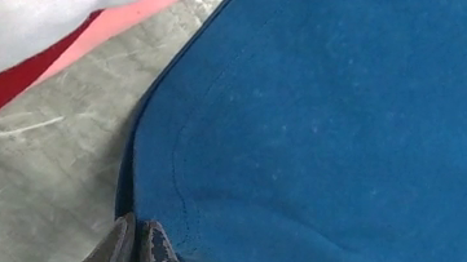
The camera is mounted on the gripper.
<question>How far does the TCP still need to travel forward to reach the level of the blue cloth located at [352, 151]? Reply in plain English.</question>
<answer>0.093 meters.</answer>
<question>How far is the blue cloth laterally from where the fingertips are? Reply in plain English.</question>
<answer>0.104 meters to the right, approximately.</answer>
